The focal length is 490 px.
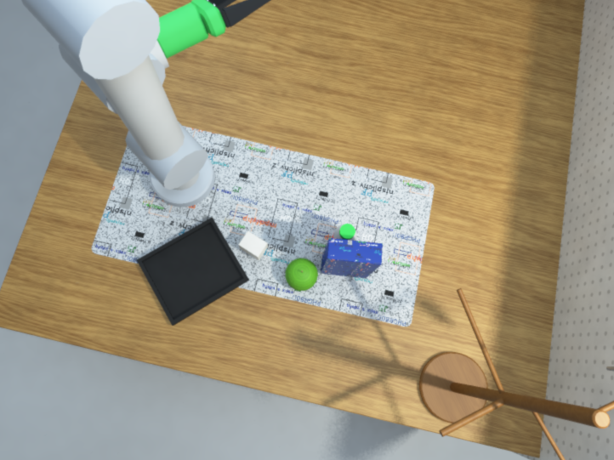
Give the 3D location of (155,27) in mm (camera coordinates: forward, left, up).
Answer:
(559, 174, 232)

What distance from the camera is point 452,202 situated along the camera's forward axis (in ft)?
3.591

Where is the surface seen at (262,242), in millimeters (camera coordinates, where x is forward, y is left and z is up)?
(1009, 92, -26)

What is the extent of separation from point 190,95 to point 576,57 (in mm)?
933

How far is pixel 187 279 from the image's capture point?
102.4 cm

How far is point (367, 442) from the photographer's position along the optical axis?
5.406ft

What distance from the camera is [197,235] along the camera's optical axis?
104.7 centimetres

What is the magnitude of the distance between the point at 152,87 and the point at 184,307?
490mm

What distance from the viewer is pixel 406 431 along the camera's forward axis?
1662 millimetres

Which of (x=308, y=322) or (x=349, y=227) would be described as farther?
(x=308, y=322)

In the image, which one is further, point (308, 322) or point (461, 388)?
point (308, 322)

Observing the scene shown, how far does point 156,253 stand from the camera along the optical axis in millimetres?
1029

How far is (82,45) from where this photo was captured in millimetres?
500

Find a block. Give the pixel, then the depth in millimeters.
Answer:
(252, 246), 1006 millimeters

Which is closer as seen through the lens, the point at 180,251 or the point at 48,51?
the point at 180,251

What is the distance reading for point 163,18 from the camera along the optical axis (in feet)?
2.352

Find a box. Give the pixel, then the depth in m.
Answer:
[350,258], 0.877 m

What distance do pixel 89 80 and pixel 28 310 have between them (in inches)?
21.70

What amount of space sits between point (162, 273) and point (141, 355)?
0.169m

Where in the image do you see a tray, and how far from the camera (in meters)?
(192, 270), 1.029 meters
